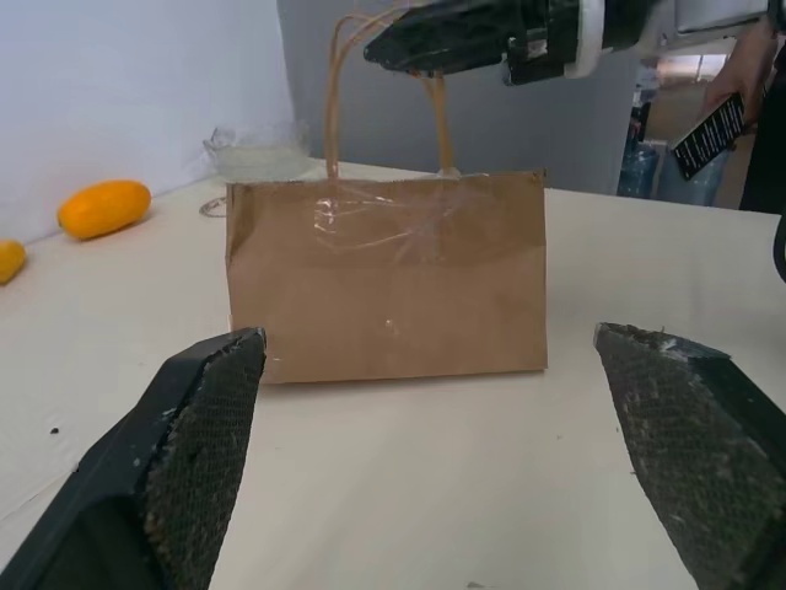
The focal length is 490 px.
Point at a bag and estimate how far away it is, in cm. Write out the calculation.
Location: (399, 279)
Opposite edges: (228, 228), (543, 218)
Apparent size = sqrt((543 - 228)^2 + (228 - 218)^2) = 315 px
True size: about 19.0 cm
Distance = focal length * true size / apparent size = 490 * 19.0 / 315 = 29.6 cm
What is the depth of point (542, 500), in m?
0.229
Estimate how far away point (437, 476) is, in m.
0.248
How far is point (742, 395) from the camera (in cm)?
6.7
